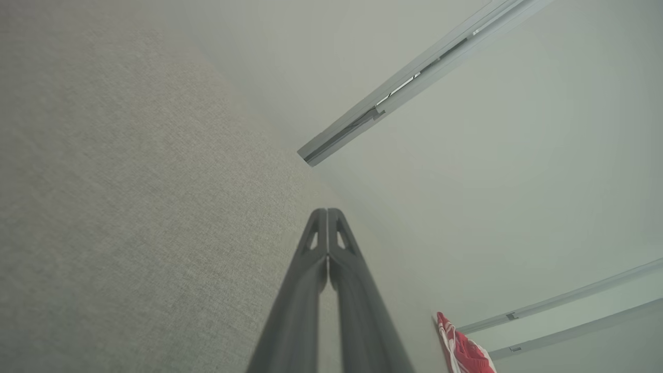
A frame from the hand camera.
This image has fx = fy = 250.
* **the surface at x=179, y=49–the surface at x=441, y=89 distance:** 0.58m.
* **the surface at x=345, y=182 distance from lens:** 0.79m.
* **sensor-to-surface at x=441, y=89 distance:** 0.63m.
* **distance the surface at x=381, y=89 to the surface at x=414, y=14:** 0.17m.
